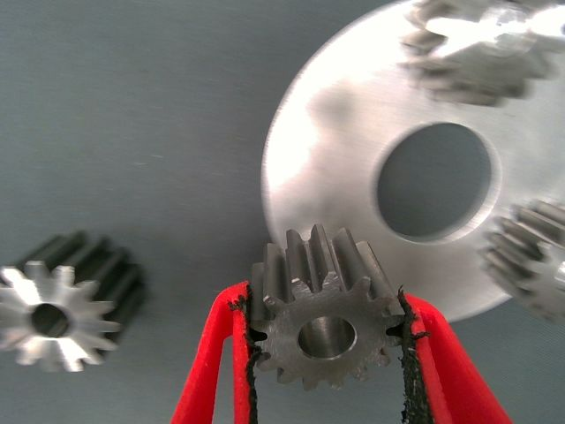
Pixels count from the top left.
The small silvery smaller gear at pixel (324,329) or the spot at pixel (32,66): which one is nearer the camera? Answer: small silvery smaller gear at pixel (324,329)
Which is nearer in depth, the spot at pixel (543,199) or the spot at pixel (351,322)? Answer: spot at pixel (351,322)
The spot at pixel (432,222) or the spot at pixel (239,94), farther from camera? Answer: spot at pixel (432,222)
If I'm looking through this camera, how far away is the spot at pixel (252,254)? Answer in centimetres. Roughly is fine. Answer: 16
